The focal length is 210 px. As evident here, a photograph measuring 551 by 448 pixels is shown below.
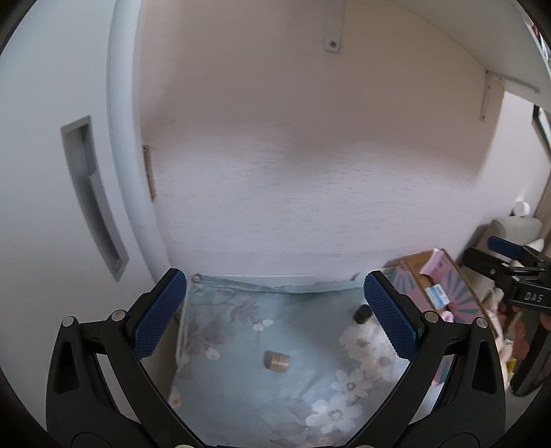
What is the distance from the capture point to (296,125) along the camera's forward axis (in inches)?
11.27

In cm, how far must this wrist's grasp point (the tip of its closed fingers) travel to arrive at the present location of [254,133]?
23.2

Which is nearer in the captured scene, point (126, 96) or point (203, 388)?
point (126, 96)

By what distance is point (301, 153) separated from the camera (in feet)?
1.020

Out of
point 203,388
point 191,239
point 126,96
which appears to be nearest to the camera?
point 126,96

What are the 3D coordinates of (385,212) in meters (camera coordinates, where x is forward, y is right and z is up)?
(0.383, 0.228, 0.024)

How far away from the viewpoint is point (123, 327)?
0.063 m

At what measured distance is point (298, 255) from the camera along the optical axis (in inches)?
16.64

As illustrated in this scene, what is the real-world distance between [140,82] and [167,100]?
0.193ft

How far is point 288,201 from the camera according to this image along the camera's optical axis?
35.5cm

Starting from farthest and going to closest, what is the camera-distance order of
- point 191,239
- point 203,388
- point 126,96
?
point 191,239 > point 203,388 > point 126,96

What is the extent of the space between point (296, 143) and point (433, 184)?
323 millimetres

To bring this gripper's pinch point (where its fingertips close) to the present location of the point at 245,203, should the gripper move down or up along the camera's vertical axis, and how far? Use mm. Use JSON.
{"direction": "up", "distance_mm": 70}

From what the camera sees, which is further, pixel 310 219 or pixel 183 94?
pixel 310 219

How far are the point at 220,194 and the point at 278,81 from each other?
0.655 feet

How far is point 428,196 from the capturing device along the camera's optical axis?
1.239 feet

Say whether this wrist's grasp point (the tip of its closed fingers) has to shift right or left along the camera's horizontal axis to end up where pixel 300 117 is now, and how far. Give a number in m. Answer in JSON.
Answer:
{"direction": "right", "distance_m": 0.042}

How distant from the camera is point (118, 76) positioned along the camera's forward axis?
18.0 cm

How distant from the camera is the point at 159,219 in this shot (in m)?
0.349

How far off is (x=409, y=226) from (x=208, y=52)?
20.27 inches

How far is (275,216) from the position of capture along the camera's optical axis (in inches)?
14.58

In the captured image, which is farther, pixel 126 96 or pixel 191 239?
pixel 191 239

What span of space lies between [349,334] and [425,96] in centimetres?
49.9

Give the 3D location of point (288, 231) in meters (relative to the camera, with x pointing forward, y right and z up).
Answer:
(0.389, 0.030, -0.013)

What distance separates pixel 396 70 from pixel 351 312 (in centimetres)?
50.1

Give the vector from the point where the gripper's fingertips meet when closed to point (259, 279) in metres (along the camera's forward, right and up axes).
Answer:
(0.325, -0.027, -0.085)

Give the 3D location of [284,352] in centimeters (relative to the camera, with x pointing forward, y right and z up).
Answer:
(35.8, 2.4, -24.6)
